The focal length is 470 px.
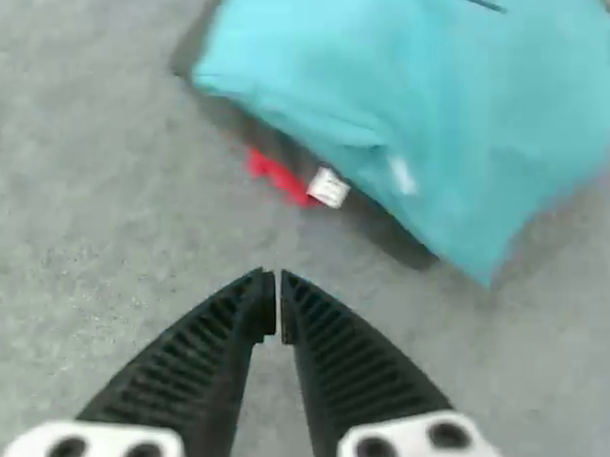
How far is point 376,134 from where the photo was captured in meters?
0.180

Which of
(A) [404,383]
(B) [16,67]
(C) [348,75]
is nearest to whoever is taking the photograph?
(A) [404,383]

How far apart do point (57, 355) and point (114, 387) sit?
7.68 inches

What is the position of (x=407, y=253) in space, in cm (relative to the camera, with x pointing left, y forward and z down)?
(-6.2, 28.6, 1.5)

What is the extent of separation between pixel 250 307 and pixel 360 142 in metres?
0.089

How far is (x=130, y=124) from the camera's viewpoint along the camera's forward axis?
25.5 centimetres

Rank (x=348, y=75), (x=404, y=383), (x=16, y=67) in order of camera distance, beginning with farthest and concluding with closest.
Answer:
1. (x=16, y=67)
2. (x=348, y=75)
3. (x=404, y=383)

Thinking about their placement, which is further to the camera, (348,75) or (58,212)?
(58,212)

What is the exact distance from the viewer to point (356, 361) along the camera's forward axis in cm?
9.7

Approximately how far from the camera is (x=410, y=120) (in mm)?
183

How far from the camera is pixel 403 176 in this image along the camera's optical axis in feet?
0.614

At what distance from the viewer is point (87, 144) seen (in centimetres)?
25.2

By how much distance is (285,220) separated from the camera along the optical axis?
0.897ft

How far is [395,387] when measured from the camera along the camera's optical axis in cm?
9.1

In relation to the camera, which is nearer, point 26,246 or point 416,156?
point 416,156

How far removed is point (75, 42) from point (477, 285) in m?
0.272

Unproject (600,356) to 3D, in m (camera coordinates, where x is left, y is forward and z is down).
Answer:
(-0.198, 0.318, 0.085)

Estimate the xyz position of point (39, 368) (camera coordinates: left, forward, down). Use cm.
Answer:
(14.2, 25.2, 7.5)

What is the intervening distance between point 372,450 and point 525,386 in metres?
0.276

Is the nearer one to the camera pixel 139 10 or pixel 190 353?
pixel 190 353

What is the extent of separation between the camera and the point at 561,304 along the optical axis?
311 millimetres

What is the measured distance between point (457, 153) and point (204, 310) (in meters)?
0.125

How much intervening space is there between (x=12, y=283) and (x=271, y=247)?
0.138 metres
